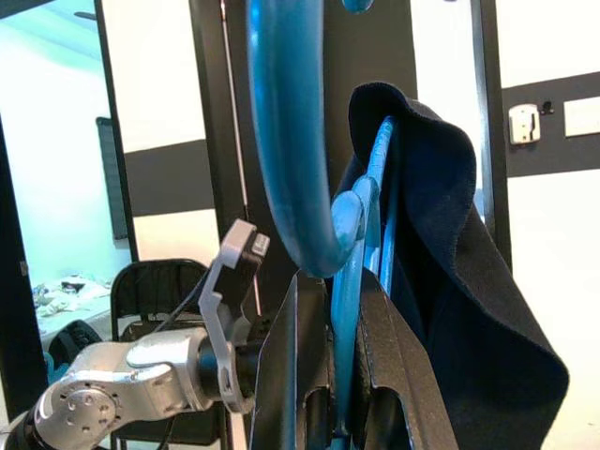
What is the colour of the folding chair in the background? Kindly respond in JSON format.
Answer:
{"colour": "black"}
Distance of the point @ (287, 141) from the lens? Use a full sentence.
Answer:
From where the picture was taken, the point @ (287, 141) is about 5.6 centimeters away.
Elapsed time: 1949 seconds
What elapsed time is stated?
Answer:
The stated elapsed time is 1949 seconds.
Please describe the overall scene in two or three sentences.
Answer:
The view is of an indoor space in which dark gripper jaws are positioned at a glossy blue object, beside a hanging piece of dark cloth. A silver and black robotic arm extends from the lower left, with a chair behind it. The background includes white walls with a dark horizontal band, a dark door, and an opening to a brightly lit room.
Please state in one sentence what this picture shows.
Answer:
The picture shows a robotic gripper at a blue hanger-like object with dark fabric draped over it, with part of another robot arm visible to the left.
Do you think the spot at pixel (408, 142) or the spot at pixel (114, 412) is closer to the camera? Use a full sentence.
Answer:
Checking the spot at pixel (408, 142) against the spot at pixel (114, 412), the one with less depth is the spot at pixel (408, 142).
